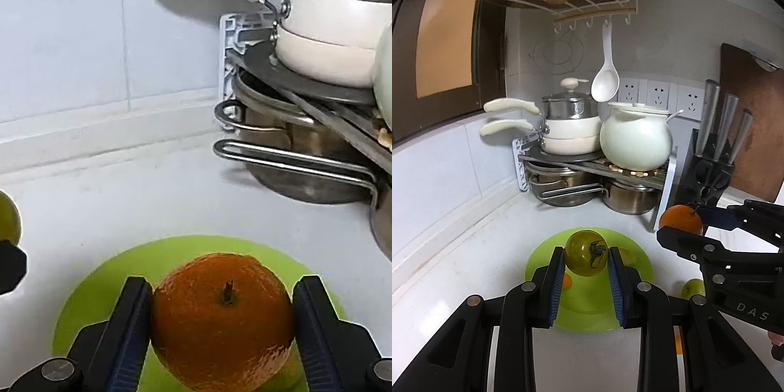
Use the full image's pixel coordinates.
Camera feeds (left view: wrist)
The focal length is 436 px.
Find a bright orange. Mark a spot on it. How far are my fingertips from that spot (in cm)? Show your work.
Where the fingertips would meet: at (226, 289), depth: about 12.9 cm
Bright orange: at (222, 324), depth: about 10.0 cm
Ahead = object depth - fingertip depth = 10.0 - 12.9 = -2.9 cm
Right of the fingertips: about -0.1 cm
Down from the fingertips: about 0.0 cm
Distance = sqrt(ahead^2 + right^2 + down^2) = sqrt((-2.9)^2 + (-0.1)^2 + 0.0^2) = 2.9 cm
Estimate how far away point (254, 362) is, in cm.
10.1
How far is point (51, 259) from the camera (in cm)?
38.8
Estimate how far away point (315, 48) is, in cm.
40.1
